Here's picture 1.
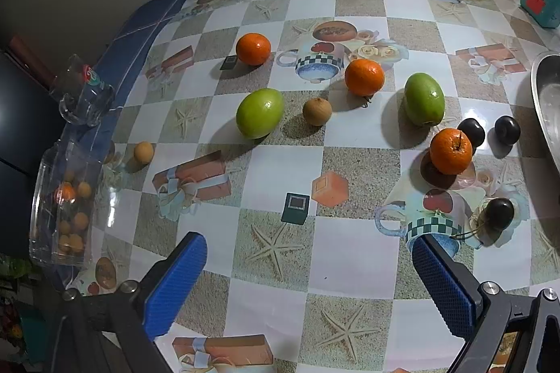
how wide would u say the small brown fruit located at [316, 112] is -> 2.5 cm
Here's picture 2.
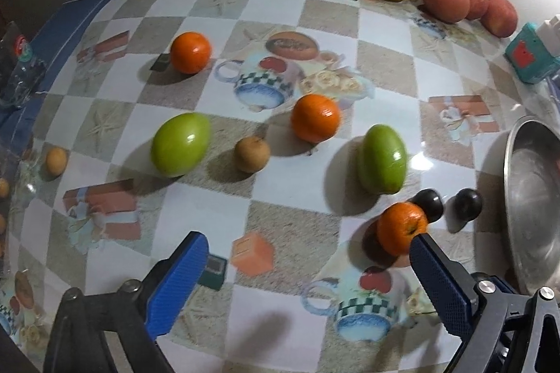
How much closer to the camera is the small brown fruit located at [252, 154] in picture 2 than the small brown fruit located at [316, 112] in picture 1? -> 4.5 cm
